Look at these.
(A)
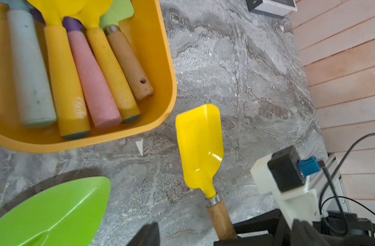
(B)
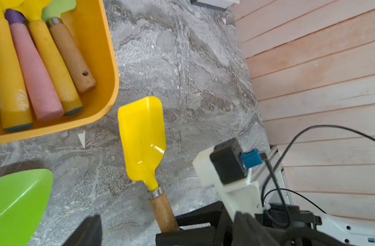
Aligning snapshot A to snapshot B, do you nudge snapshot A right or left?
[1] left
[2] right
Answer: 1
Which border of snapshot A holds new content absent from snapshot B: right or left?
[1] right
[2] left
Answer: 2
